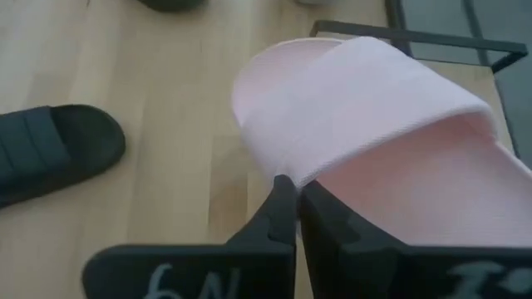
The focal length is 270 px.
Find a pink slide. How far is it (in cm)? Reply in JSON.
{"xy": [357, 123], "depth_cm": 10.6}
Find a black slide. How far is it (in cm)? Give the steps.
Location: (61, 140)
Opposite edges: (47, 106), (65, 186)
Apparent size = √((65 - 47)² + (186 - 106)²) = 82 px
Real size ≈ 9.2 cm
Distance from the camera = focal length · real size / apparent size = 270 · 9.2 / 82 = 30.3 cm
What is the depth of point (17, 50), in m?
0.357
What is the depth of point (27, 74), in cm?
35.0
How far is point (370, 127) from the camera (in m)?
0.103
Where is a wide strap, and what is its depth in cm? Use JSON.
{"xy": [34, 154], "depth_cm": 27.1}
